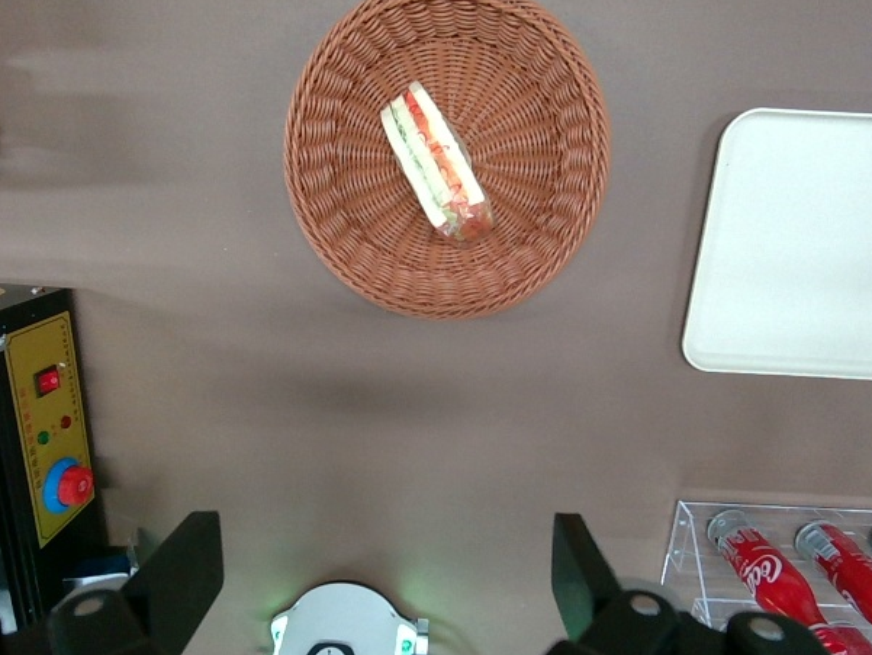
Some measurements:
How far forward of the tool tip is the sandwich, along the tool axis?
0.330 meters.
Align with the sandwich: left or right?
Right.
Sideways, where's the round reddish-brown basket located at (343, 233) compared to the fingertips?
Left 0.074 meters.
